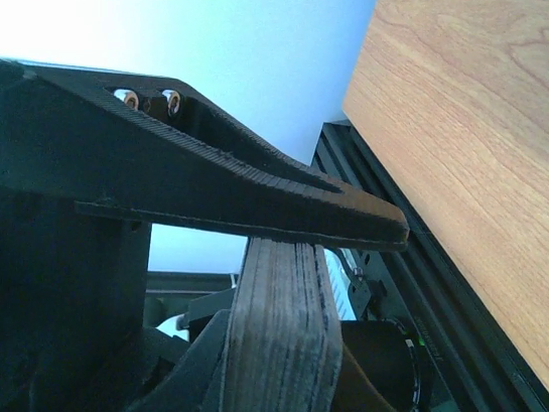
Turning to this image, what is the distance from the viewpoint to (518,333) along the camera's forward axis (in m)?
0.20

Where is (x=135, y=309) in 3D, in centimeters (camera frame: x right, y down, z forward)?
(-4.9, 3.7, 13.9)

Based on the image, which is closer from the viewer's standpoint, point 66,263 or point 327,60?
point 66,263

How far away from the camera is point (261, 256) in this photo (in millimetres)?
73

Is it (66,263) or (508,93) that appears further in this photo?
(508,93)

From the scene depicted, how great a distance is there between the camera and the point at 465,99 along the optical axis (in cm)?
24.2

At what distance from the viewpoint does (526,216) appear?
19.6cm

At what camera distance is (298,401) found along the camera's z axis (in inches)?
2.14

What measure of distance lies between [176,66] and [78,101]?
0.39 metres

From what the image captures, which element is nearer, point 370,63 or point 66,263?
point 66,263

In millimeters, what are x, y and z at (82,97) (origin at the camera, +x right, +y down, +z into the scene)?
(-31, -17, 62)

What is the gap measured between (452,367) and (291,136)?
0.32 m

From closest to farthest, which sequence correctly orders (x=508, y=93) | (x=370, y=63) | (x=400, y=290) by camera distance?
(x=508, y=93) < (x=400, y=290) < (x=370, y=63)

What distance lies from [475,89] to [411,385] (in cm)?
18.8

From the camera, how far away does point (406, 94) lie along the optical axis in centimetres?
30.6

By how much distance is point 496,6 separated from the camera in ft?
0.73

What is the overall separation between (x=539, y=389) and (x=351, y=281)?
0.611ft

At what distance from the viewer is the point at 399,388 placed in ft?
0.83

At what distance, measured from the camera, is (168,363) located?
0.439 feet

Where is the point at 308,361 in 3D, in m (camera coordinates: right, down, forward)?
(0.004, 0.020, 0.052)

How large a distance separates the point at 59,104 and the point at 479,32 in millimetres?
249

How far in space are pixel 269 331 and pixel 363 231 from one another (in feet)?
0.11

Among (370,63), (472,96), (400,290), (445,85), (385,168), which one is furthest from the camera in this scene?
(370,63)
